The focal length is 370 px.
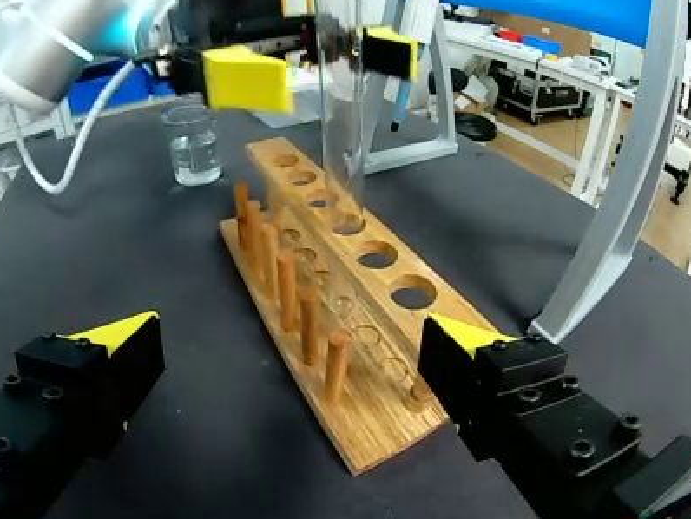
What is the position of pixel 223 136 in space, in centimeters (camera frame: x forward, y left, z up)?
(51.0, 18.5, 18.5)

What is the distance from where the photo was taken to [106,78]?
1.237m

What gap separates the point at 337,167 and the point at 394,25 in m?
0.252

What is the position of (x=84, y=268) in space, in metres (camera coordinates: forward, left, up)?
(0.276, 0.237, -0.019)

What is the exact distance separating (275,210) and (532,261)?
0.784ft

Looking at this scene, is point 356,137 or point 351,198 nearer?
point 356,137

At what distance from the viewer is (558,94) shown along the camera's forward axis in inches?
109.02

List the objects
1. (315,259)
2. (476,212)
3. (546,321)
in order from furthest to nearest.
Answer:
(476,212), (315,259), (546,321)

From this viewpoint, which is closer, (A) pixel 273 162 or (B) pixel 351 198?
(B) pixel 351 198

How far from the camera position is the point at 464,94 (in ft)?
7.400

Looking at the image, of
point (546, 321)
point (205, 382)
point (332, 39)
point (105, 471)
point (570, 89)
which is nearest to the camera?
point (332, 39)

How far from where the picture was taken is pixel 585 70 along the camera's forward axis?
4.230ft

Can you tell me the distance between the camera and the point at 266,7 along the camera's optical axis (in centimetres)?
19.5

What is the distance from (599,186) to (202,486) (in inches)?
98.46

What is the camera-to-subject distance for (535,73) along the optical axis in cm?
262.7

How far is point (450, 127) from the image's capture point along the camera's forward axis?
1.485ft

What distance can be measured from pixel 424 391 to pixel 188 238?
0.821ft

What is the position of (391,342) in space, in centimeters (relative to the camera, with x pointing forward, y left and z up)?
(23.0, -3.0, -5.4)

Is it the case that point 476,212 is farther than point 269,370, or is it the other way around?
point 476,212

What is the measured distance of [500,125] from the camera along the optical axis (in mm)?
2191

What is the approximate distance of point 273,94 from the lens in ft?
0.412

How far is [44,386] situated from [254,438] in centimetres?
15.7

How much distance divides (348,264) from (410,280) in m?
0.031
